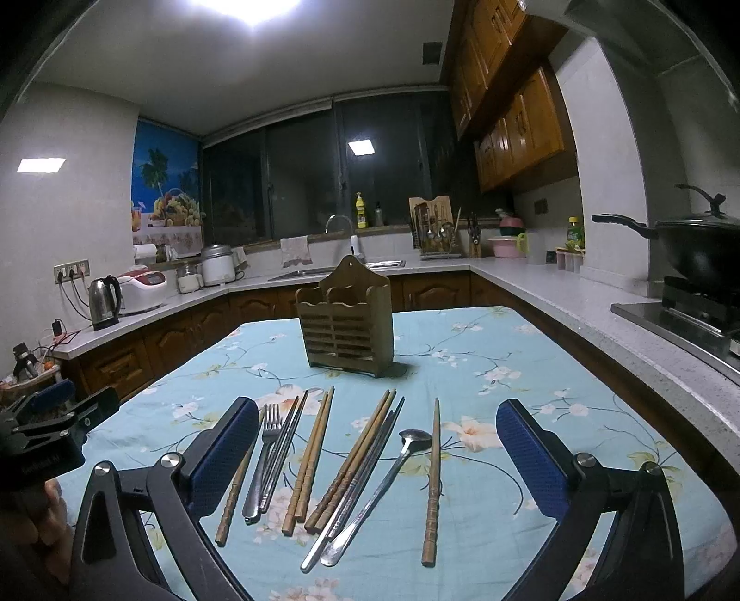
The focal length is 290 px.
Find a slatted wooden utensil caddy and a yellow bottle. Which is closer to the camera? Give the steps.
Slatted wooden utensil caddy: pixel (345, 315), depth ≈ 43.4 cm
Yellow bottle: pixel (360, 203), depth ≈ 190.9 cm
Depths: 43.4 < 190.9
Answer: slatted wooden utensil caddy
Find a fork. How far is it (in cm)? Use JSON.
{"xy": [271, 432], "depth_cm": 30.8}
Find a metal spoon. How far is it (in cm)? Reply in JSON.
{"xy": [417, 441], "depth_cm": 27.7}
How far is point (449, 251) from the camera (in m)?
1.778
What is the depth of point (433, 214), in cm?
171.1
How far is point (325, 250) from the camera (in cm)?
203.9
